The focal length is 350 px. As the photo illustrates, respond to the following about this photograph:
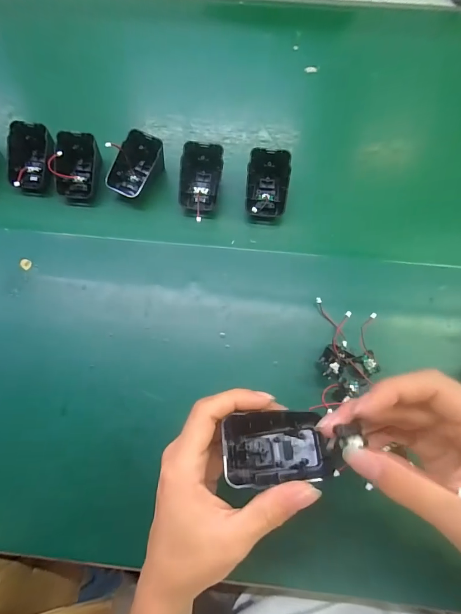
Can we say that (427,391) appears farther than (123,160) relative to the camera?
No

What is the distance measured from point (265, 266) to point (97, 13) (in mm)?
465

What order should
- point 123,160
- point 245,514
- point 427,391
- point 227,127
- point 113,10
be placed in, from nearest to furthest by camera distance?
point 427,391 < point 245,514 < point 123,160 < point 227,127 < point 113,10

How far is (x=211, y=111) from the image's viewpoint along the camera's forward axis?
442 millimetres

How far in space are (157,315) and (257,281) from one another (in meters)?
0.105

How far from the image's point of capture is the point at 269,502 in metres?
0.201

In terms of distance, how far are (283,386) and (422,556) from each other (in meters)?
0.159

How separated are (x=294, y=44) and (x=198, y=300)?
389 mm

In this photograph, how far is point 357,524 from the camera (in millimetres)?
277

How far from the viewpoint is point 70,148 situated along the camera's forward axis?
0.383 m

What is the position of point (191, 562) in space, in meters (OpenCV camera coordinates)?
(-0.024, 0.153, 0.209)

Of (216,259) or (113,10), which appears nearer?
(216,259)

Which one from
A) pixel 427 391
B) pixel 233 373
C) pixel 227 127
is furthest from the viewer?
pixel 227 127

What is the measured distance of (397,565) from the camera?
0.259 metres

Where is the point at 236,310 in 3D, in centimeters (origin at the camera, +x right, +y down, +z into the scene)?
(0.6, 0.3, 34.7)

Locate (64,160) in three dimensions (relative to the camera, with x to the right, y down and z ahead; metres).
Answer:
(-0.183, -0.162, 0.384)

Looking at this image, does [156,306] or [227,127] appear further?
[227,127]

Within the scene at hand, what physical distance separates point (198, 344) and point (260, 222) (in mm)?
155

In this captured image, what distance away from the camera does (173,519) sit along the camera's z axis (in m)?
0.213

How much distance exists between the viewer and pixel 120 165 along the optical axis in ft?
1.244

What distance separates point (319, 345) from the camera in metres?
0.333

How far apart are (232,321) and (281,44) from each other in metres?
0.399

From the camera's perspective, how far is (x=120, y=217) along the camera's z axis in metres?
0.404
